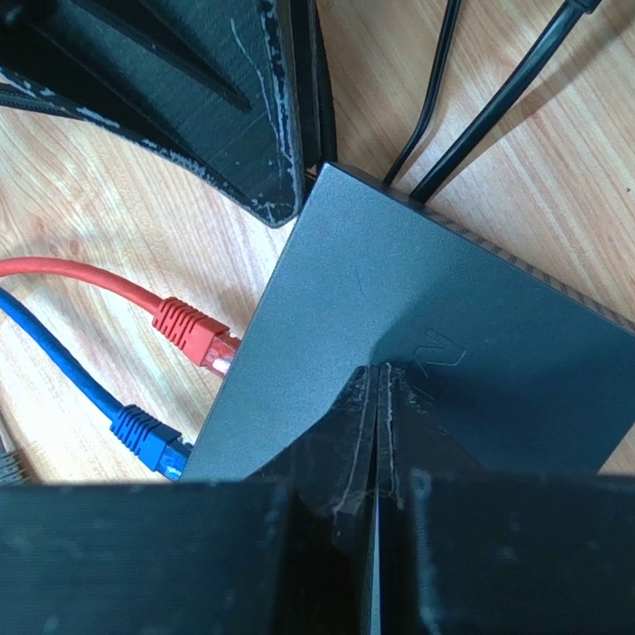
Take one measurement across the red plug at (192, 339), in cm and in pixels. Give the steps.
Real span ≈ 1.4 cm
Edge pixels: (184, 354), (206, 315)
Span in pixels = √((206 − 184)² + (354 − 315)²) = 45 px
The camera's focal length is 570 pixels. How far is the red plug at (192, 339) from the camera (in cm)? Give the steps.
Depth = focal length × real span / span in pixels = 570 × 1.4 / 45 = 17.7 cm
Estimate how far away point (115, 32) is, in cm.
11.6
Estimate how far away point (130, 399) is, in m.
0.221
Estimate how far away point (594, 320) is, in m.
0.135
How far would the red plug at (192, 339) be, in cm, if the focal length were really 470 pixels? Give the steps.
Depth = focal length × real span / span in pixels = 470 × 1.4 / 45 = 14.6 cm
